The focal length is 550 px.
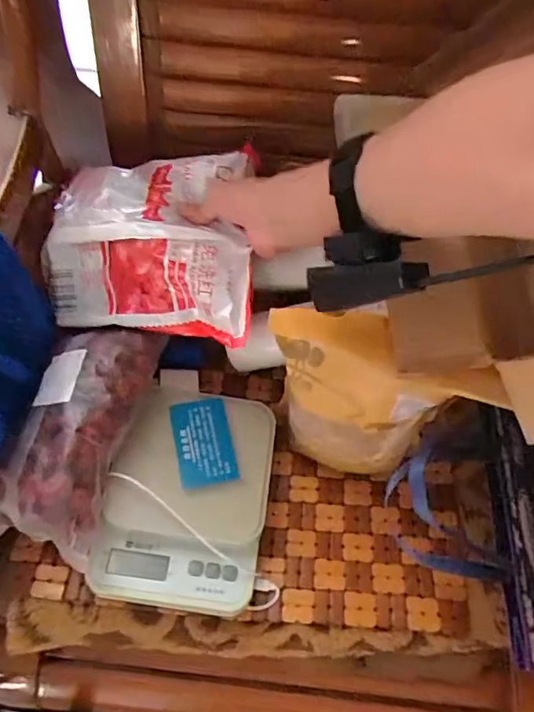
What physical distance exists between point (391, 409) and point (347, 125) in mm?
292

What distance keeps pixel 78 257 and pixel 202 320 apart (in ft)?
0.44

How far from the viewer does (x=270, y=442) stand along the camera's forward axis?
539 millimetres

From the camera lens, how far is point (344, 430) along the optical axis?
487mm

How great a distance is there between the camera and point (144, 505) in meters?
0.48

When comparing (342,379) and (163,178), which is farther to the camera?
(163,178)

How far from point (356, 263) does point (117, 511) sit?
304 mm

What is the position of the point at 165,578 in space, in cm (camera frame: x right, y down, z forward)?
(-8.7, 19.0, 46.8)

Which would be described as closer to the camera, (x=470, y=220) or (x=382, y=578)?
(x=470, y=220)

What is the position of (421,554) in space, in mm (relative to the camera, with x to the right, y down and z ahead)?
(146, 187, 515)

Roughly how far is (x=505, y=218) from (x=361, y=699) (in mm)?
447

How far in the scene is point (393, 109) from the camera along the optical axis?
0.53 meters

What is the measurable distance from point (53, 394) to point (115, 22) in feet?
1.10

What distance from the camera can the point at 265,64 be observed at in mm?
520

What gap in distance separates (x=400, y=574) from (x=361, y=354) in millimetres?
240

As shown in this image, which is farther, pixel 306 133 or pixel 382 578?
pixel 306 133

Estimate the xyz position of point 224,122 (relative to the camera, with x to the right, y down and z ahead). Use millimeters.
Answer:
(-44, -240, 563)

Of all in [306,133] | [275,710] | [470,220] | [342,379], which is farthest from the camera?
[306,133]

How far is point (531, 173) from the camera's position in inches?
9.60

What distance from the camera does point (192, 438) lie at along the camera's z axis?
0.52 m

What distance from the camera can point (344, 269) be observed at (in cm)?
32.9

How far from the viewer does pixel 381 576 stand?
19.75 inches

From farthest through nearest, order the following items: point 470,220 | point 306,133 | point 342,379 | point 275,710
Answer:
1. point 306,133
2. point 275,710
3. point 342,379
4. point 470,220
